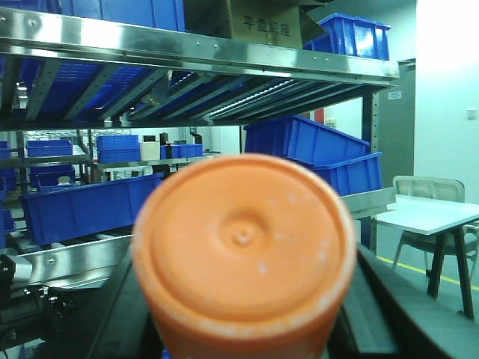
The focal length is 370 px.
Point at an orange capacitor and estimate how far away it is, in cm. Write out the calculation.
Location: (243, 247)
Edges: (132, 256), (355, 256)
Apparent span = 355 - 132 = 223 px
Real span ≈ 4.7 cm
Depth = focal length × real span / apparent span = 370 × 4.7 / 223 = 7.8 cm
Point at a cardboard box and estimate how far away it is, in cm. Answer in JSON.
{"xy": [263, 21], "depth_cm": 131.0}
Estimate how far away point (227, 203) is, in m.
0.083
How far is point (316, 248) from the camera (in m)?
0.076
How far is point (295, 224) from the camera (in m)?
0.080
